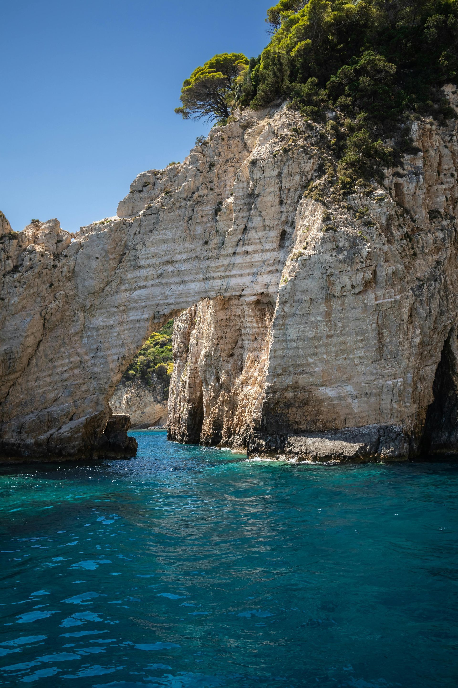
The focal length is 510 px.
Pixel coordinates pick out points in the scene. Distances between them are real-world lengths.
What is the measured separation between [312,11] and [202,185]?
31.6ft

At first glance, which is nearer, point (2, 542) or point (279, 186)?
point (2, 542)

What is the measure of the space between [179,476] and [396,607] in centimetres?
1230

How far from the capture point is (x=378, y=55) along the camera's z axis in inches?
894

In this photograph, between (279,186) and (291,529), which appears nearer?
(291,529)

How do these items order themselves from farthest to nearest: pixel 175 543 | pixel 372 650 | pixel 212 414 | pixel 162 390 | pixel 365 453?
pixel 162 390 → pixel 212 414 → pixel 365 453 → pixel 175 543 → pixel 372 650

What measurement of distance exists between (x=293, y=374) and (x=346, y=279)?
13.7ft

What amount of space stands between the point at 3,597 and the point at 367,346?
49.9 feet

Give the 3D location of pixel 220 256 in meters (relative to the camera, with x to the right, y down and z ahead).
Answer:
(-0.40, -3.99, 23.44)

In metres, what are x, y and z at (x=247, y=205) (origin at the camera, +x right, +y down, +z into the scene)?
(0.87, -6.37, 23.59)

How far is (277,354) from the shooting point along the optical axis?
20.4 meters

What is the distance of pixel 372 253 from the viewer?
1967 centimetres

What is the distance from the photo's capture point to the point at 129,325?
23344 mm

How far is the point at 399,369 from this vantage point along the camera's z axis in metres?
19.3

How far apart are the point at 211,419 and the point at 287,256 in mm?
12224

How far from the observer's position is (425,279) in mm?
20453

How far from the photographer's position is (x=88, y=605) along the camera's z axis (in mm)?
6852

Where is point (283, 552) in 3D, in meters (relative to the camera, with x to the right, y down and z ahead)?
(0.95, 3.60, 8.87)

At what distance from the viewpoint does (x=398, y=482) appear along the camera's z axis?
47.4ft

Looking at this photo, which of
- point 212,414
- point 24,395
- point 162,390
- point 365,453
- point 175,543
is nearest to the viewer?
point 175,543

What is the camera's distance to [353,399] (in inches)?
765

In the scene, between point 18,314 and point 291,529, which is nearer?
point 291,529

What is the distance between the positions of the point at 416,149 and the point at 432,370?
9290 millimetres
